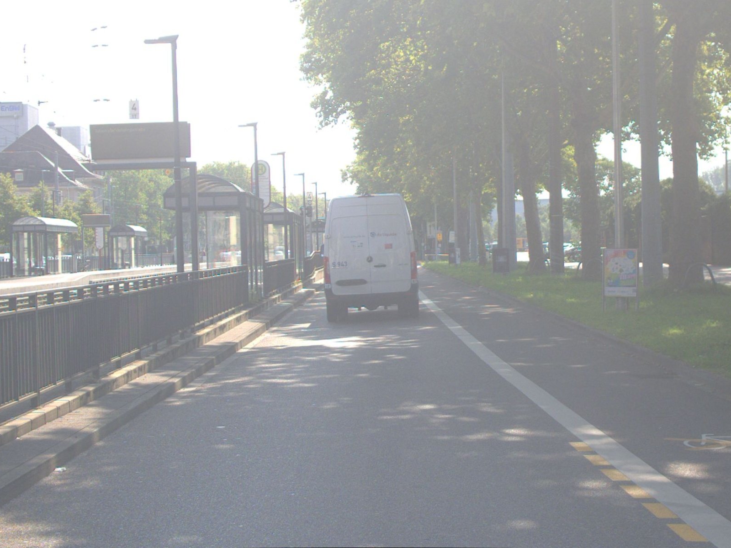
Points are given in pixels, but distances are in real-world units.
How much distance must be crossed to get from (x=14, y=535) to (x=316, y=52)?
53.5 meters

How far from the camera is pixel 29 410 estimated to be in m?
13.0

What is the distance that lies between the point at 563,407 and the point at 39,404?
488 centimetres

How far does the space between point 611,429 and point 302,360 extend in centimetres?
904

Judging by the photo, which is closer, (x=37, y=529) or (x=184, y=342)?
(x=37, y=529)

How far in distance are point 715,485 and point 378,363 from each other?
432 inches

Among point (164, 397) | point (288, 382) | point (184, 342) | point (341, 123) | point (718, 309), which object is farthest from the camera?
point (341, 123)

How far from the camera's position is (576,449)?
1158 cm

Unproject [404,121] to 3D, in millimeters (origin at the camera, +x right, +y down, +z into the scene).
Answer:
(1580, -6191, 64112)

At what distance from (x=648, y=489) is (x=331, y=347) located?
15.1m

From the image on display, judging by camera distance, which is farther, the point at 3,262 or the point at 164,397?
the point at 3,262

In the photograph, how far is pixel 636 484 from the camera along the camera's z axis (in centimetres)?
1021

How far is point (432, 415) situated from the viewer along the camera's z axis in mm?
14263

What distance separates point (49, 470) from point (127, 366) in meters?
7.32

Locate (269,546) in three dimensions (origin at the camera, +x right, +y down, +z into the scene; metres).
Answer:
(-0.49, 1.39, 8.03)

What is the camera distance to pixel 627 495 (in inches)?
387

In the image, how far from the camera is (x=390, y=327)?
97.4 ft

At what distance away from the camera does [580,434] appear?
503 inches

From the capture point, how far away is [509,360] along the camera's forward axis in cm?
2055

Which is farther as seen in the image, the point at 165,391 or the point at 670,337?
the point at 670,337

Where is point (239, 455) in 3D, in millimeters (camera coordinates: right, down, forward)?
(-930, 1325, 11536)

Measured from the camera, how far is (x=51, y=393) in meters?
13.1

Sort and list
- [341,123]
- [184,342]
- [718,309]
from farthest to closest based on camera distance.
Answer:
[341,123] > [718,309] > [184,342]
